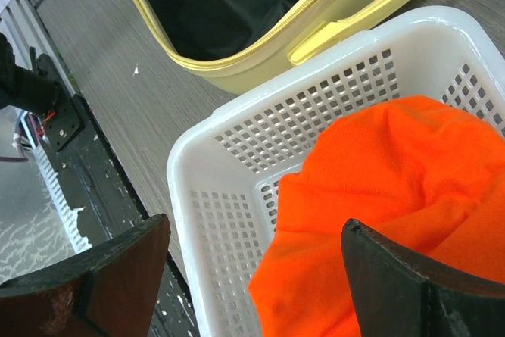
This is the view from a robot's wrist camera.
which way would the basket at (428,54) have to go, left or right, to be in the middle of the frame horizontally?
left
Is it at most 30cm in a straight line from the gripper's fingertips to the cloth at (412,170)? Return a boolean.
true
To get the cloth at (412,170) to the basket at (428,54), which way does it have to go in the frame: down or up?
up
